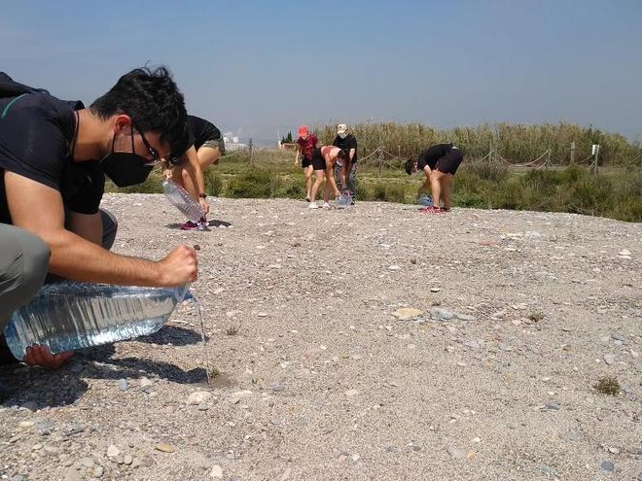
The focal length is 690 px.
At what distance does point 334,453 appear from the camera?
255 centimetres

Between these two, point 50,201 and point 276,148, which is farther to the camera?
point 276,148

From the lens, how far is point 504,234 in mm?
7478

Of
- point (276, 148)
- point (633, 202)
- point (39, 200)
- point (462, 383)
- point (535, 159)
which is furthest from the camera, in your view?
point (276, 148)

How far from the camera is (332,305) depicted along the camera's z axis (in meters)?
4.67

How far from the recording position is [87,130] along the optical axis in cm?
249

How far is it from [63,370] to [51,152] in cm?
111

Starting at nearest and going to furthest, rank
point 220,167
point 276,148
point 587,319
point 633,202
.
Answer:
1. point 587,319
2. point 633,202
3. point 220,167
4. point 276,148

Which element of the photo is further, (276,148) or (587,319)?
(276,148)

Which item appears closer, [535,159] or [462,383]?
[462,383]

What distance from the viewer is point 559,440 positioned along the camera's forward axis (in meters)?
2.78

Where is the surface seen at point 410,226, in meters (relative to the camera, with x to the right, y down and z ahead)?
(1.01, -0.16, 7.89)

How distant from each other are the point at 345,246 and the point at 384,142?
88.1 ft

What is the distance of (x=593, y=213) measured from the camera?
11853 mm

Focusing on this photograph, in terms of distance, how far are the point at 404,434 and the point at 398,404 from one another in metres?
0.30

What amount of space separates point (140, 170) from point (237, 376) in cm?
120

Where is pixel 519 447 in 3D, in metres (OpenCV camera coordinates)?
(0.77, 0.80, 2.70)

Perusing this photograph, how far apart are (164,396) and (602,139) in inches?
1267

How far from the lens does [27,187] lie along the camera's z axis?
7.36ft

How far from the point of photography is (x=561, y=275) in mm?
5666

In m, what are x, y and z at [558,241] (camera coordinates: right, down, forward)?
(2.44, 0.01, 7.17)

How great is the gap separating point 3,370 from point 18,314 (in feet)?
1.26

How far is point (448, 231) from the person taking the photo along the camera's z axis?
759 cm
